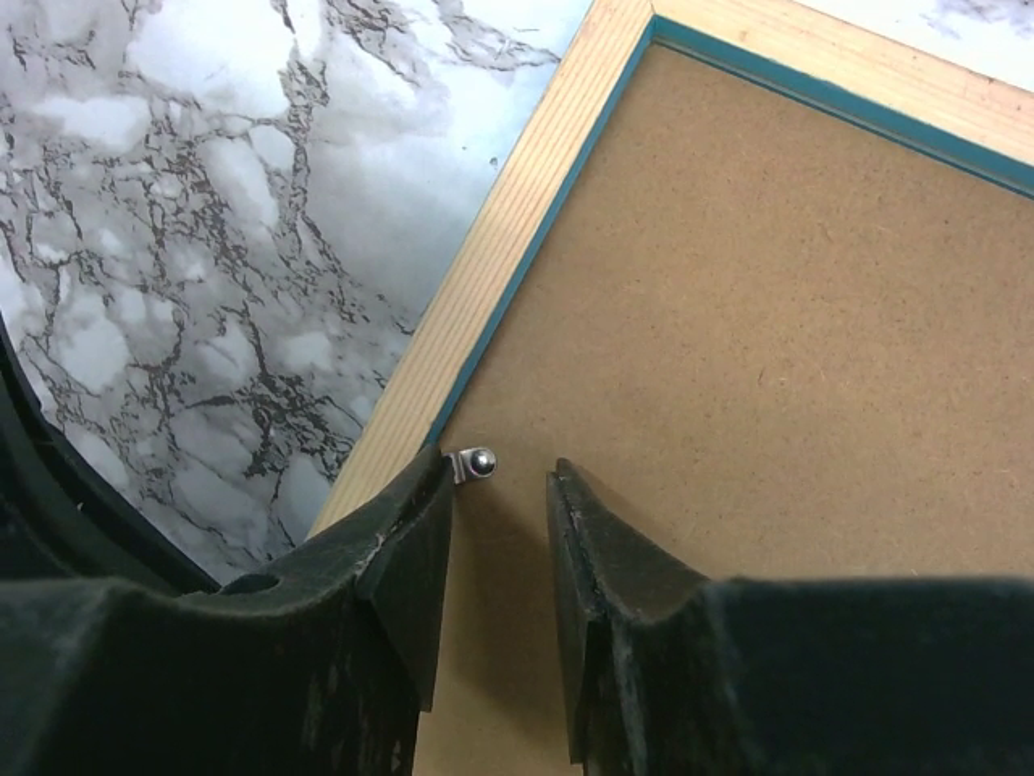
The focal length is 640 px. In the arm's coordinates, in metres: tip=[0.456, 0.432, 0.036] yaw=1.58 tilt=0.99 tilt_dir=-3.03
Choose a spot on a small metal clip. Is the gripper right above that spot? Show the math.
Small metal clip: pixel (475, 461)
Spot straight below the gripper: (503, 475)
Error right in the picture: about -0.007 m
Error up in the picture: about 0.003 m
Picture right, in the arm's axes = (cos(yaw), sin(yaw)) = (cos(1.58), sin(1.58)) = (-0.009, 1.000)
Picture up, in the arm's axes = (-sin(yaw), cos(yaw)) = (-1.000, -0.009)
Move = error right * picture right + error up * picture up = -0.007 * (-0.009, 1.000) + 0.003 * (-1.000, -0.009) = (-0.003, -0.007) m
Target = tip + move = (0.456, 0.432) + (-0.003, -0.007) = (0.453, 0.425) m
Distance to move = sqrt((-0.003)^2 + (-0.007)^2) = 0.008 m
Lined up (within 0.02 m)? 0.008 < 0.02, so yes
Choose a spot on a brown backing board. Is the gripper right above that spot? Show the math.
Brown backing board: pixel (766, 327)
Spot straight below the gripper: (503, 475)
Error right in the picture: about 0.063 m
Error up in the picture: about 0.033 m
Picture right, in the arm's axes = (cos(yaw), sin(yaw)) = (cos(1.58), sin(1.58)) = (-0.009, 1.000)
Picture up, in the arm's axes = (-sin(yaw), cos(yaw)) = (-1.000, -0.009)
Move = error right * picture right + error up * picture up = 0.063 * (-0.009, 1.000) + 0.033 * (-1.000, -0.009) = (-0.034, 0.063) m
Target = tip + move = (0.456, 0.432) + (-0.034, 0.063) = (0.422, 0.495) m
Distance to move = sqrt((-0.034)^2 + 0.063^2) = 0.072 m
Lined up (within 0.02 m)? 0.072 >= 0.02, so no
